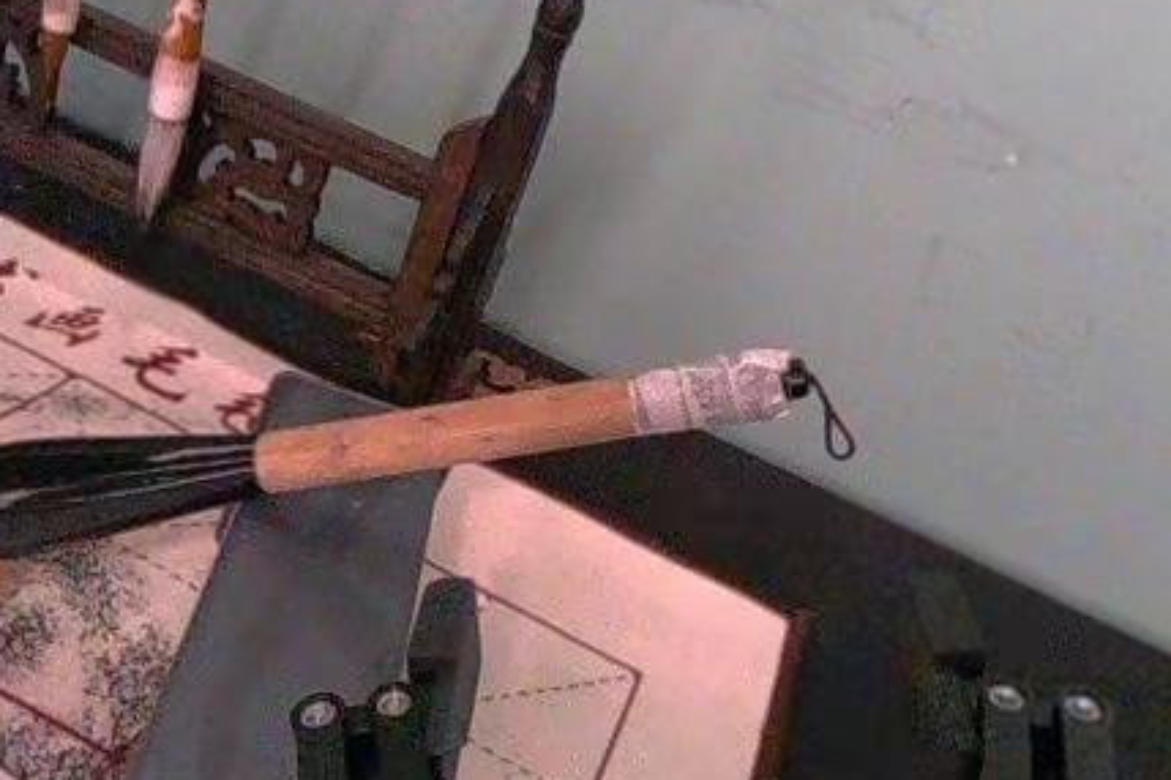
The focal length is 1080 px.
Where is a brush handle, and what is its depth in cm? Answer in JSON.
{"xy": [724, 391], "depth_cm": 21.7}
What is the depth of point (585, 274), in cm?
44.7
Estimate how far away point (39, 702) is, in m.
0.24
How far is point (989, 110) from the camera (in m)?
0.38
